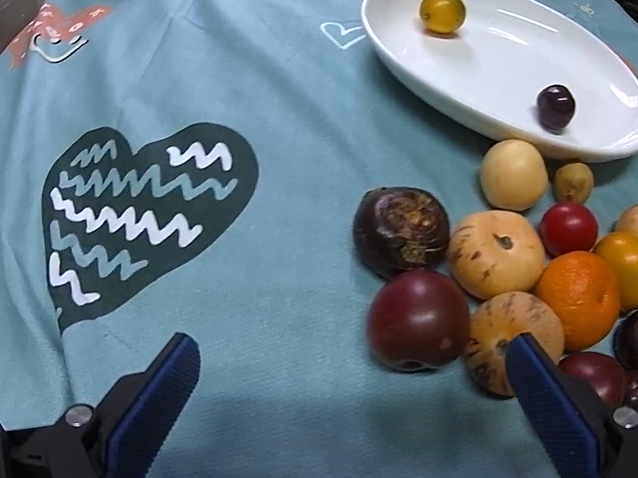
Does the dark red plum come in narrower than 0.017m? no
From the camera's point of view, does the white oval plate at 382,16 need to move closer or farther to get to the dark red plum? closer
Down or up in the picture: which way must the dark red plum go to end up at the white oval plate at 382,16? up
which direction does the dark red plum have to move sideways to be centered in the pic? left
